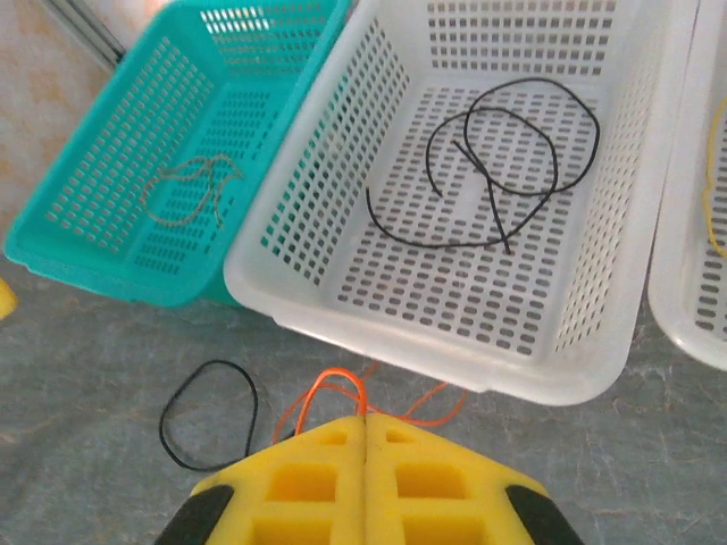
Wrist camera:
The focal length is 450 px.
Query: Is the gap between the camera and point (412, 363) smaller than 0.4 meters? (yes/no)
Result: yes
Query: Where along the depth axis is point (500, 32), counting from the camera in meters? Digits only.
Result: 0.411
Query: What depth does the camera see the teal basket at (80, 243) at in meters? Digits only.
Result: 0.461
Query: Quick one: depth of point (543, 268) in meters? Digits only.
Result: 0.354
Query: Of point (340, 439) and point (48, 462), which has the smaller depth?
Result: point (340, 439)
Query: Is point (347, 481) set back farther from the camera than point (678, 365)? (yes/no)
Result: no
